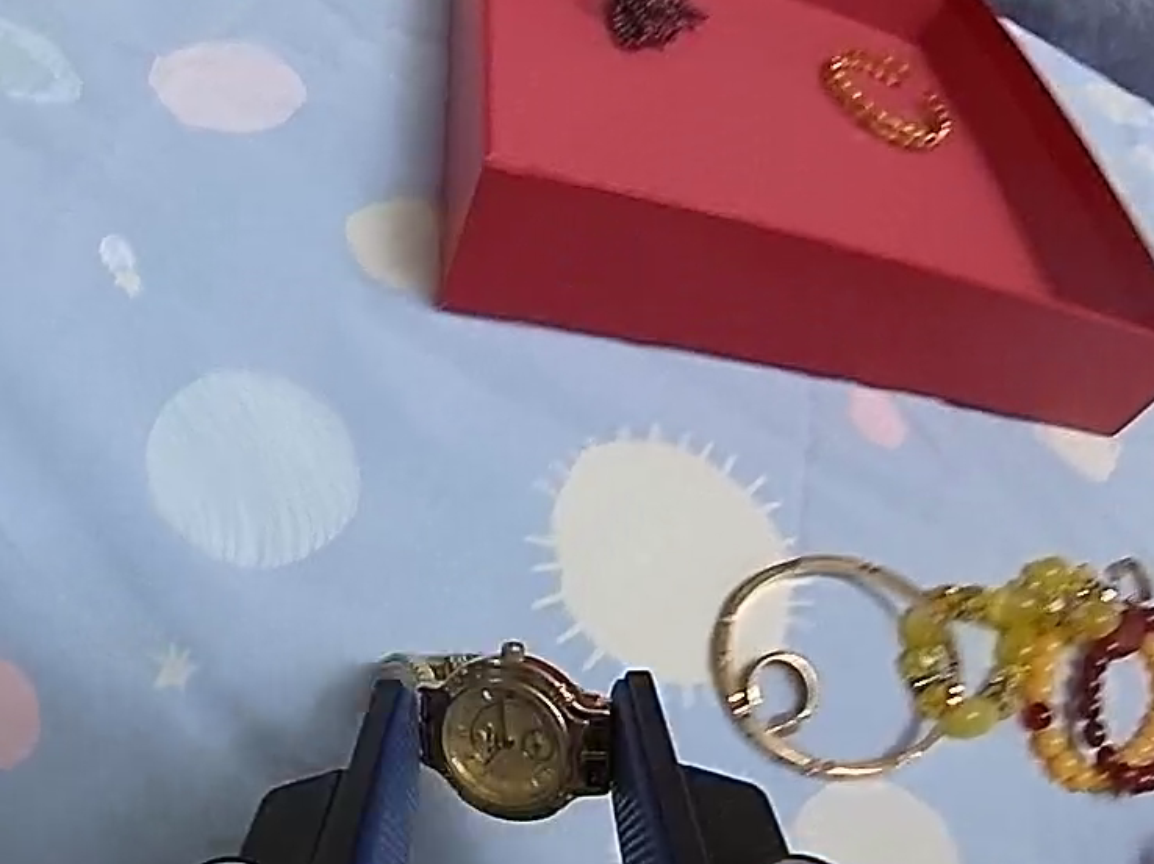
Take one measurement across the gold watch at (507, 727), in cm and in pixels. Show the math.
True span ≈ 2.3 cm
Endpoints: (495, 655), (523, 823)
Span in pixels = sqrt((523 - 495)^2 + (823 - 655)^2) = 170 px
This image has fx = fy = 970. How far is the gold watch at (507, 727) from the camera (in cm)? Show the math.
Depth = focal length * true span / span in pixels = 970 * 2.3 / 170 = 13.1 cm
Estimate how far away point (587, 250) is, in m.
0.218
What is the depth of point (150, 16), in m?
0.273
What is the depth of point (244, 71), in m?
0.268
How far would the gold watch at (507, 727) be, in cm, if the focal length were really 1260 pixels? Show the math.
Depth = focal length * true span / span in pixels = 1260 * 2.3 / 170 = 17.0 cm
